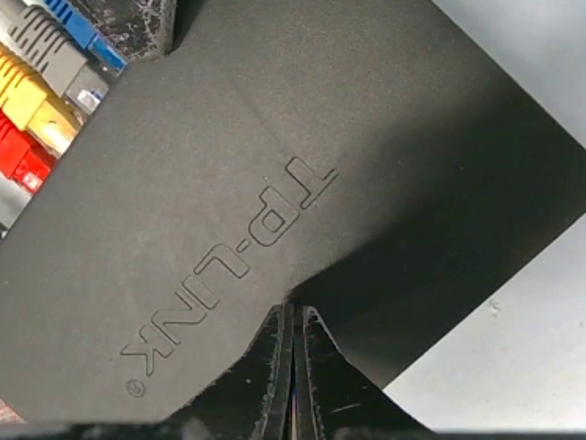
> Along the viewing direction, how far away is point <211, 425>?
A. 2.1 centimeters B. 4.1 centimeters C. 1.1 centimeters D. 7.9 centimeters
D
> Along the viewing direction, how far away is point <409, 112>?
A. 13.4 centimeters B. 58.5 centimeters C. 28.0 centimeters D. 6.4 centimeters
A
> Along the viewing direction, how far away is point <239, 71>?
A. 14.1 centimeters B. 24.4 centimeters C. 8.1 centimeters
A
